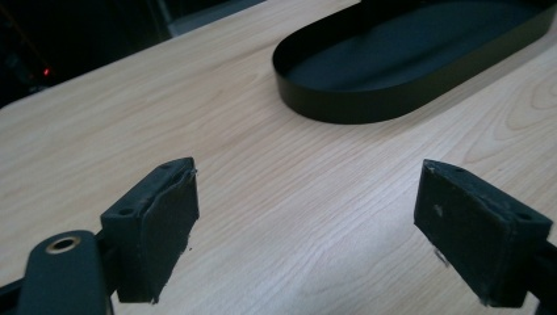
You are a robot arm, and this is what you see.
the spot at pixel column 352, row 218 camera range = 166 mm
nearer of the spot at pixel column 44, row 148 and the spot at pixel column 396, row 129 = the spot at pixel column 396, row 129
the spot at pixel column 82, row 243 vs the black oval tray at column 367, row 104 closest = the spot at pixel column 82, row 243
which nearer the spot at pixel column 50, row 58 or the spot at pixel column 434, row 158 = the spot at pixel column 434, row 158
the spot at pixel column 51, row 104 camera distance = 370 mm
